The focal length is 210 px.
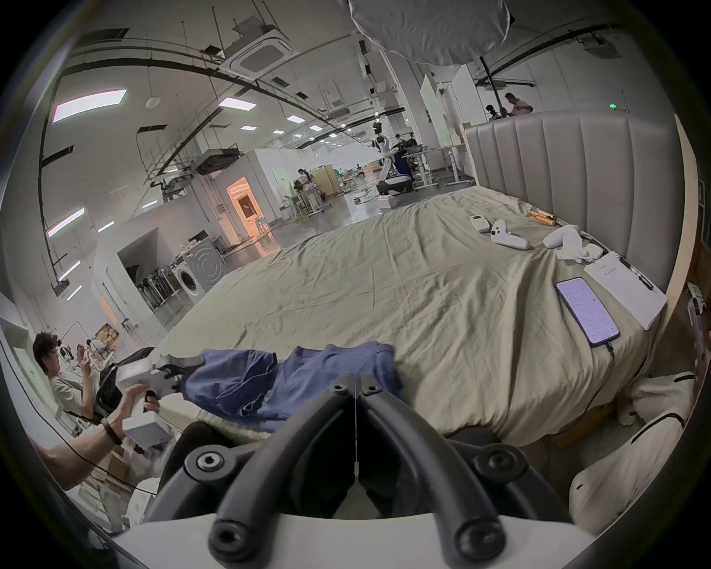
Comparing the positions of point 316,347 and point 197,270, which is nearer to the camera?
point 316,347

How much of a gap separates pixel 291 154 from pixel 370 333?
27.847 feet

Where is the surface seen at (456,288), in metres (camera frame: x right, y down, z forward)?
(0.220, 0.008, 0.424)

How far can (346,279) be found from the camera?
0.638 m

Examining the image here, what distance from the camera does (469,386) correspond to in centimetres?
24.7

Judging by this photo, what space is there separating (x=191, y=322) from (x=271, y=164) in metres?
7.531

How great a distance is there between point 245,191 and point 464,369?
8522 mm

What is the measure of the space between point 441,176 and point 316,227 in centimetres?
312.8

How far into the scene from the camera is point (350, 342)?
411mm

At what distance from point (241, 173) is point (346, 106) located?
4566 mm

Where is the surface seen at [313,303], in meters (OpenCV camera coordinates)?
(-0.122, 0.055, 0.591)

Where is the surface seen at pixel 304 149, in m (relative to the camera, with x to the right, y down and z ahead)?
(-1.916, -5.002, 6.623)

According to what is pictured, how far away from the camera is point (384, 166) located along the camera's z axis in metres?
3.689

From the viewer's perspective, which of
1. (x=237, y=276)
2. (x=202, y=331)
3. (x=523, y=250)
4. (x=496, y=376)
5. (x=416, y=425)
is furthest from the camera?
(x=237, y=276)

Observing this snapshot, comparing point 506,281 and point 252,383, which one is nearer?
point 252,383

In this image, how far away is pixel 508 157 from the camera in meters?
0.598

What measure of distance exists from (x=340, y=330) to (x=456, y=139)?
155.34 inches

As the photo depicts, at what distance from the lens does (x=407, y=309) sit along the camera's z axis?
0.431 m

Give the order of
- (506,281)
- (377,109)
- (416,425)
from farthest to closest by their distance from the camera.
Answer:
(377,109), (506,281), (416,425)

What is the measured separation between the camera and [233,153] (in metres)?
5.694

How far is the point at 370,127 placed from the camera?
20.046 ft

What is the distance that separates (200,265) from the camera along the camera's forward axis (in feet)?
7.867

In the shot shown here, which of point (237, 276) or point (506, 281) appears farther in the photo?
point (237, 276)
